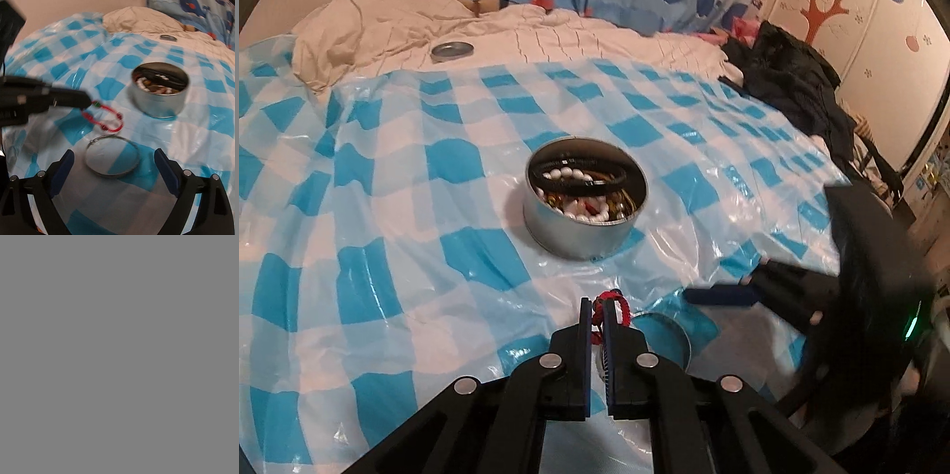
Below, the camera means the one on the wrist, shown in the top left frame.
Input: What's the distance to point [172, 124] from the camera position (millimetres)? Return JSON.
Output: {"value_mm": 149}
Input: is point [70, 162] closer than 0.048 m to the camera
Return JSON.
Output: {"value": false}
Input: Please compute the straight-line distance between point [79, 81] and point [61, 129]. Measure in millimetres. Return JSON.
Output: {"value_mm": 141}
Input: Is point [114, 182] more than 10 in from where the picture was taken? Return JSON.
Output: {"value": false}
